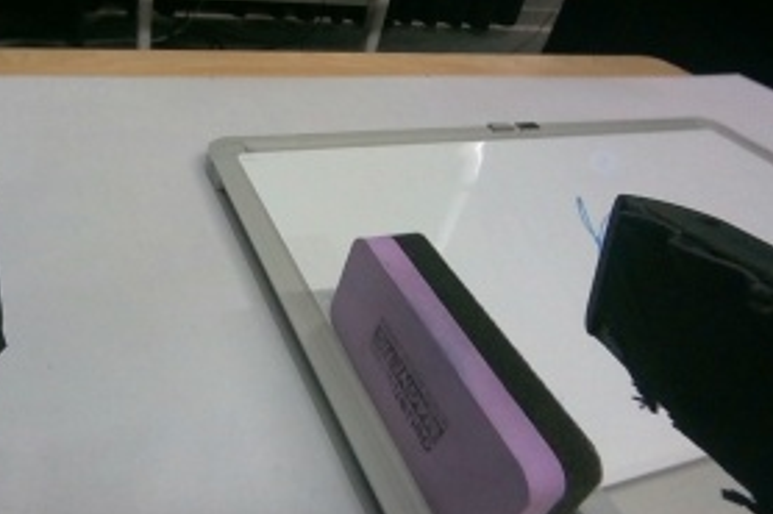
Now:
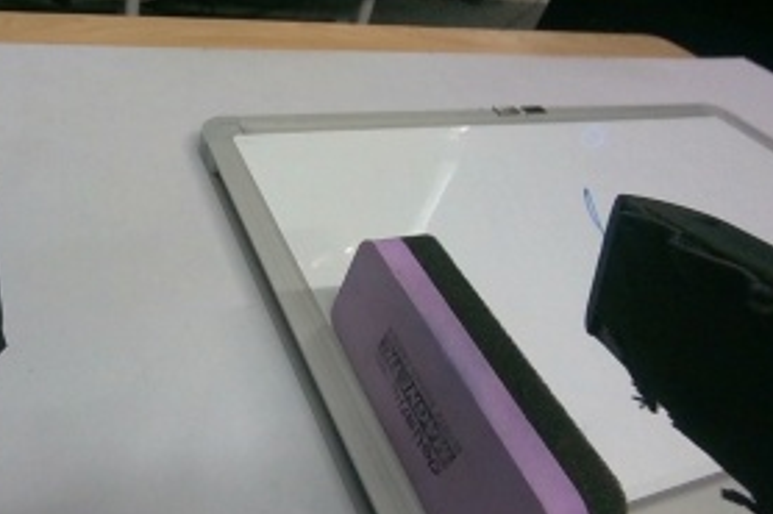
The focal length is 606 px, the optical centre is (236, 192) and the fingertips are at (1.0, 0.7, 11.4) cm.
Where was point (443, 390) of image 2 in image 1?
[431, 370]
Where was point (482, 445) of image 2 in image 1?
[466, 417]
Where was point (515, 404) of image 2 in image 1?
[496, 378]
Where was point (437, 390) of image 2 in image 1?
[426, 370]
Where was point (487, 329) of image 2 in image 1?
[471, 313]
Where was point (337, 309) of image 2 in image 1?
[335, 306]
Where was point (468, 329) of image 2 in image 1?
[453, 313]
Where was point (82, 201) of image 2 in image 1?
[94, 217]
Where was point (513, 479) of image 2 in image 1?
[494, 444]
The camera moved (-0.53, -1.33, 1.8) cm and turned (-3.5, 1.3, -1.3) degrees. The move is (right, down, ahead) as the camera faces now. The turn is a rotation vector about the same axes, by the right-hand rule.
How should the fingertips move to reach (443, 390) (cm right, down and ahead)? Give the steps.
Same point in image 1: (431, 370)
Lens distortion: small
Corrected for the turn = (431, 370) rotated by (3.5, -1.3, 1.3) degrees = (409, 333)
Shift in y = 333 - 390 = -57 px
Pixels from centre = 333 - 192 = 141 px
Depth = (focal length × move down - pixels from centre × move ahead) / shift = (606 × (-1.33) - 141 × 1.8) / (-57) = (-805.98 - 253.8) / (-57) = -1059.78 / (-57) = 18.6 cm
Right of the camera = (x - centre x) × depth / focal length = (443 - 236) × 18.6 / 606 = 6.4 cm
Down from the camera = (y - centre y) × depth / focal length = (390 - 192) × 18.6 / 606 = 6.1 cm
From the fingertips = (right, down, depth) - fingertips = (6.4, 6.1, 18.6) - (1.0, 0.7, 11.4) = (5.4, 5.4, 7.2) cm
Would the fingertips close on that exact spot? no
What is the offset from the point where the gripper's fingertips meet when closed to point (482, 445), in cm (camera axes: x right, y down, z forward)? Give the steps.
Same point in image 1: (466, 417)
Lens distortion: small
Corrected for the turn = (466, 417) rotated by (3.5, -1.3, 1.3) degrees = (441, 379)
Shift in y = 379 - 445 = -66 px
Pixels from centre = 379 - 192 = 187 px
Depth = (focal length × move down - pixels from centre × move ahead) / shift = (606 × (-1.33) - 187 × 1.8) / (-66) = (-805.98 - 336.6) / (-66) = -1142.58 / (-66) = 17.3 cm
Right of the camera = (x - centre x) × depth / focal length = (482 - 236) × 17.3 / 606 = 7.0 cm
Down from the camera = (y - centre y) × depth / focal length = (445 - 192) × 17.3 / 606 = 7.2 cm
From the fingertips = (right, down, depth) - fingertips = (7.0, 7.2, 17.3) - (1.0, 0.7, 11.4) = (6.0, 6.5, 5.9) cm
Would the fingertips close on that exact spot? no
